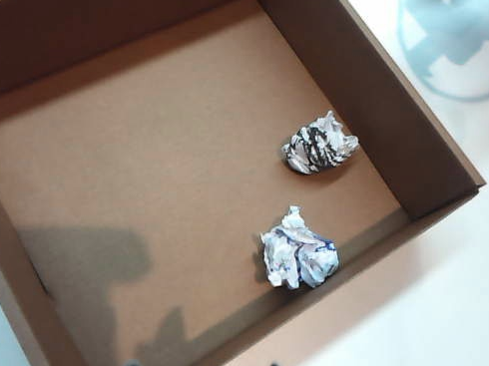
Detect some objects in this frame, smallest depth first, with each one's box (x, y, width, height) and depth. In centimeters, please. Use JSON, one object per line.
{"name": "crumpled paper ball", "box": [260, 205, 78, 84], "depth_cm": 23.9}
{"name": "crumpled paper ball", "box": [281, 111, 77, 64], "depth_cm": 25.1}

